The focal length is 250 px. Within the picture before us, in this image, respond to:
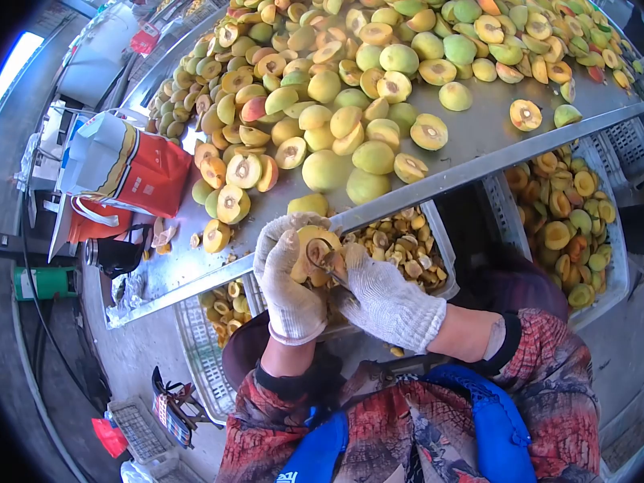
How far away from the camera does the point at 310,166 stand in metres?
0.373

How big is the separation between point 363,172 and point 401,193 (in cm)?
6.7

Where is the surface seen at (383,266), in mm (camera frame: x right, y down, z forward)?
(62, 25, 243)

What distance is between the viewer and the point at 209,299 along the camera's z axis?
0.803m

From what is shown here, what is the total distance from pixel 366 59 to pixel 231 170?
0.315 m

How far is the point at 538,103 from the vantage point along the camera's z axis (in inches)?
10.60

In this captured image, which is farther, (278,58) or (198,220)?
(198,220)

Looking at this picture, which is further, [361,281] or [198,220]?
[198,220]

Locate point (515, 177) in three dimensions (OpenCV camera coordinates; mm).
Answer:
(437, -146, 420)

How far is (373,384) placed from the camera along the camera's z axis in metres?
0.368

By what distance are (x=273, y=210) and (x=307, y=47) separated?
1.180ft

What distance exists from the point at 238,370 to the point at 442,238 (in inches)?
16.97

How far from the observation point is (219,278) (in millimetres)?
395

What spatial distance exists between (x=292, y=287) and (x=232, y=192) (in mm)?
265

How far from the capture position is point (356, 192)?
0.347 meters

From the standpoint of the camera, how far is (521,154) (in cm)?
24.6

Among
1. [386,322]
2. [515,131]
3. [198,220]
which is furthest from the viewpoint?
[198,220]

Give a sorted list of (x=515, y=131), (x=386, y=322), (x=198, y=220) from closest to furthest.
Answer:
(x=386, y=322) → (x=515, y=131) → (x=198, y=220)

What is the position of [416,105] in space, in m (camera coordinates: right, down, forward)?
(0.167, -0.247, 0.374)

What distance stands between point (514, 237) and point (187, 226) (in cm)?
73.7

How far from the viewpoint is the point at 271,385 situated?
24.9cm

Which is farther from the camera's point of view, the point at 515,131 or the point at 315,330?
the point at 515,131

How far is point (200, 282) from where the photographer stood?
415mm
